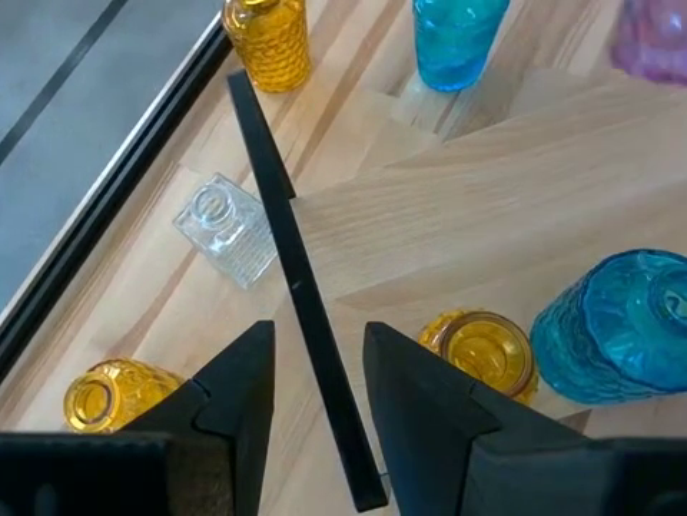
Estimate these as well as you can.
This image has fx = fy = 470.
Q1. Can you tell which is nearer the fingertips, the small amber vase located at <262, 22> or the yellow vase located at <473, 337>?
A1. the yellow vase

